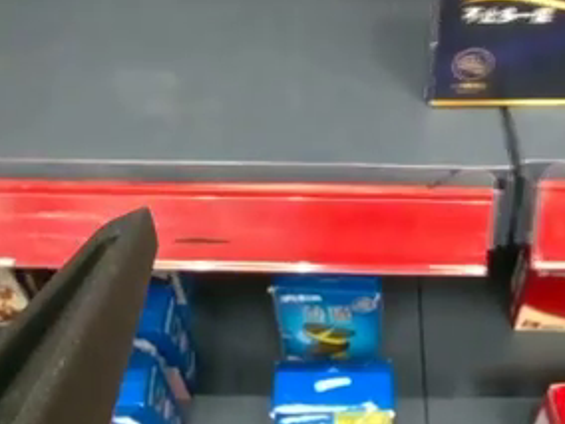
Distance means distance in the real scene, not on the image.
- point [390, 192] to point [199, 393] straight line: 46 centimeters
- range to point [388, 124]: 29 centimeters
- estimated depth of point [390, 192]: 27 centimeters
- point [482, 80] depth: 28 centimeters
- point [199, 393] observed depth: 67 centimeters
